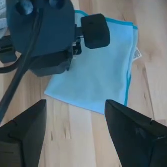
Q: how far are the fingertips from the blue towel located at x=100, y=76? roughly 0.244 m
